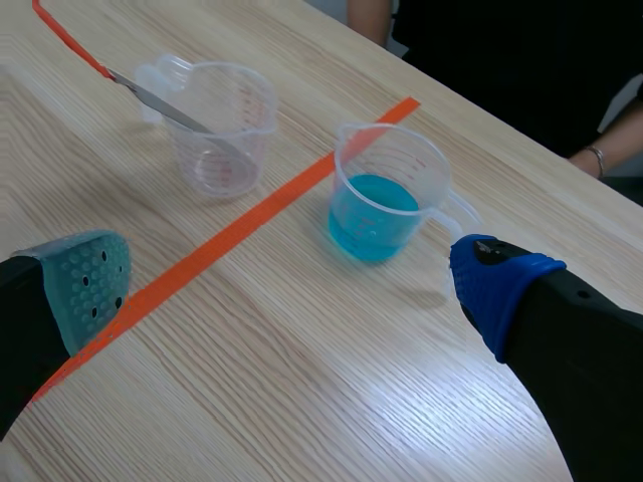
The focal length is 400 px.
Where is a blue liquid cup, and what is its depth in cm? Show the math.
Location: (392, 186)
Opposite edges: (404, 129), (404, 246)
Size in the image = 246 - 129 = 117 px
Physical size ≈ 9.8 cm
Distance = focal length × physical size / size in the image = 400 × 9.8 / 117 = 33.5 cm
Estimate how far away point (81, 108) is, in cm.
39.1
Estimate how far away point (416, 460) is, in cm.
26.8
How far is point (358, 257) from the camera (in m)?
0.34
